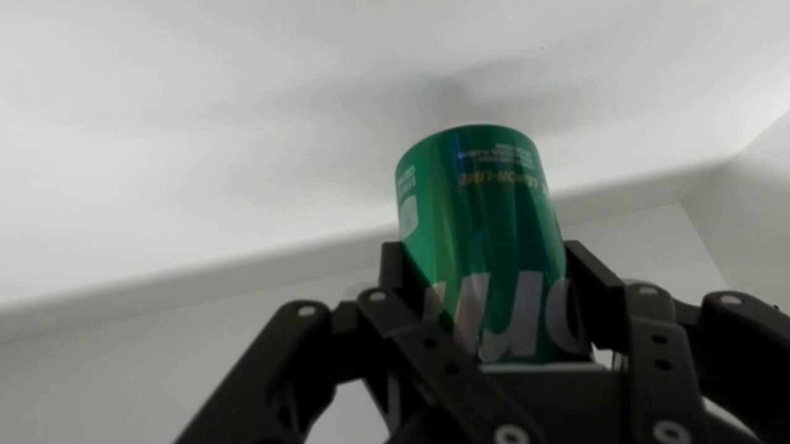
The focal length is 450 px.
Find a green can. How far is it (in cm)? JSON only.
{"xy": [481, 238], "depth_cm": 13.4}
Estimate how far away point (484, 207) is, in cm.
13.9
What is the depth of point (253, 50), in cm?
18.8
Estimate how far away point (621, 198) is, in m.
0.419
